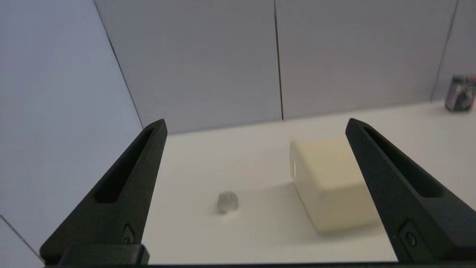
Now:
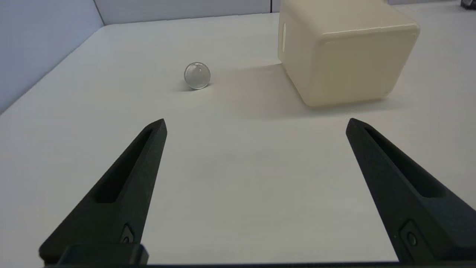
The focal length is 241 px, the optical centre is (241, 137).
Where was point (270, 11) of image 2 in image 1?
[282, 118]
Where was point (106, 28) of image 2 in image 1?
hidden
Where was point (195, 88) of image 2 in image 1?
[224, 211]
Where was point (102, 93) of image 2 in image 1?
[152, 216]
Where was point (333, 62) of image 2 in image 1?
[332, 204]
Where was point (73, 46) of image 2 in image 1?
hidden
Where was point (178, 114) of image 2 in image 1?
[214, 240]
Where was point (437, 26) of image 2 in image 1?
[426, 133]
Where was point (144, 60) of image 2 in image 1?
[182, 178]
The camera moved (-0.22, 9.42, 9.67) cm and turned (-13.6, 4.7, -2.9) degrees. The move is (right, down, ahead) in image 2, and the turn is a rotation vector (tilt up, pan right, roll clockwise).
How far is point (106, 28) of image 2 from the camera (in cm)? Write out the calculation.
Match in image 1: hidden, so can't triangulate
Depth by eye ≈ 57.6 cm
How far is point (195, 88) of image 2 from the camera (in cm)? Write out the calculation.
Match in image 1: (224, 211)
Lens distortion: small
Without the rotation = (224, 211) rotated by (13.6, -4.7, 2.9) degrees = (203, 151)
Parallax in y = 151 − 88 = 63 px
Pixels from centre = 151 − 137 = 14 px
Depth = (focal length × move down − pixels from centre × move ahead) ÷ parallax = (241 × 9.42 − 14 × 9.67) ÷ 63 = (2270.22 − 135.38) ÷ 63 = 2134.84 ÷ 63 = 33.9 cm
